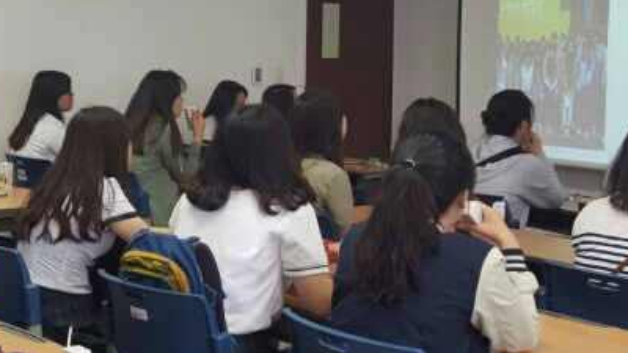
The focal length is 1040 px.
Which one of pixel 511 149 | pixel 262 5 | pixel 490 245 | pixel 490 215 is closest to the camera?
pixel 490 245

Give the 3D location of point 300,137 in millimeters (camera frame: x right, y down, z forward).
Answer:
(-58, -169, 4427)

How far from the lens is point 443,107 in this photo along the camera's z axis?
445cm

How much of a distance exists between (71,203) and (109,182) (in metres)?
0.16

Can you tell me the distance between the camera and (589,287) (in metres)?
3.19

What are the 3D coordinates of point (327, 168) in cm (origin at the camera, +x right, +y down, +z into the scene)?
(5, -4, 435)

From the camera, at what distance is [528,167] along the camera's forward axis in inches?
189

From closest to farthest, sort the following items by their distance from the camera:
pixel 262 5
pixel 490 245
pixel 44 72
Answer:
pixel 490 245
pixel 44 72
pixel 262 5

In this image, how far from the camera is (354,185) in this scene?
22.2ft

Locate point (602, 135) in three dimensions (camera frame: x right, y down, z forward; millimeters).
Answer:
(1968, -285, 7172)

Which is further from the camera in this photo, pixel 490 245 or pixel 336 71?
pixel 336 71

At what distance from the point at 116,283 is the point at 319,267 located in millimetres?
604

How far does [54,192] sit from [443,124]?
1527 mm

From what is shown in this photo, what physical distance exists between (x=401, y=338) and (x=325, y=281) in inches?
29.7

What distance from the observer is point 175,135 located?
5818 millimetres

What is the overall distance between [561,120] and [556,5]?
81 cm

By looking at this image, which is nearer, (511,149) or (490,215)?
(490,215)

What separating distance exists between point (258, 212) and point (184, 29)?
452 centimetres

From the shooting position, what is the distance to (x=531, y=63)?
747 centimetres

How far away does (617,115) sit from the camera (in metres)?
7.06

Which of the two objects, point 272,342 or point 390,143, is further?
point 390,143

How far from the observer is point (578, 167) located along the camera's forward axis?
7.35 metres

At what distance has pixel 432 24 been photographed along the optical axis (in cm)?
859
